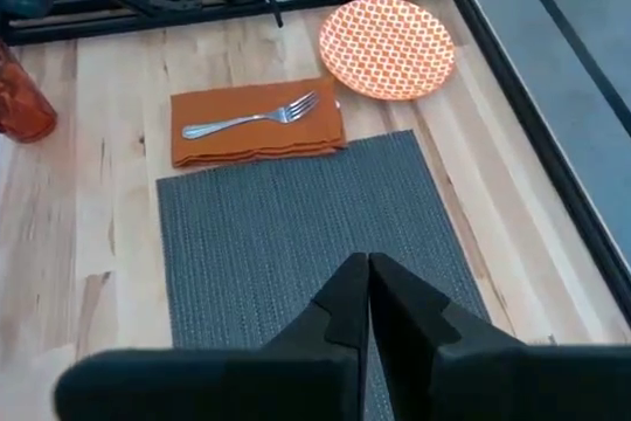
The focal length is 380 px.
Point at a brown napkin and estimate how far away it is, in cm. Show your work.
Location: (256, 123)
Endpoints: (172, 131), (340, 113)
Apparent size = √((340 - 172)² + (131 - 113)²) = 169 px
Actual size ≈ 23.1 cm
Distance = focal length × actual size / apparent size = 380 × 23.1 / 169 = 51.9 cm
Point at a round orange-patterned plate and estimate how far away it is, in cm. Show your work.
Location: (386, 49)
Endpoints: (319, 50), (455, 50)
Apparent size = 455 - 319 = 136 px
Actual size ≈ 21.4 cm
Distance = focal length × actual size / apparent size = 380 × 21.4 / 136 = 59.8 cm
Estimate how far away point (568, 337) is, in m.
0.445
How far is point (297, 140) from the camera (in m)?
0.513
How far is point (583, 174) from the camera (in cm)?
139.3
